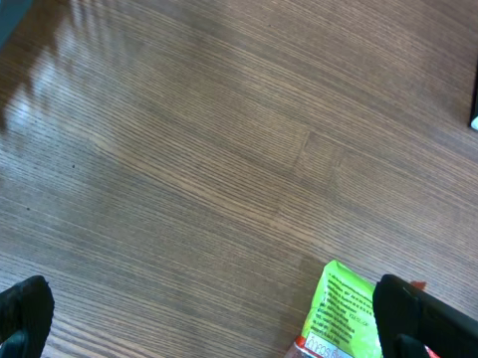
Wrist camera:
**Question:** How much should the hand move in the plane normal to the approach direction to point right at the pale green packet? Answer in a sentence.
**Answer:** I'd say 9.6 cm right and 14.8 cm down.

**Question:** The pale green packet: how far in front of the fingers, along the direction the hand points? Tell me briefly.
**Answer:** 10.0 cm or so.

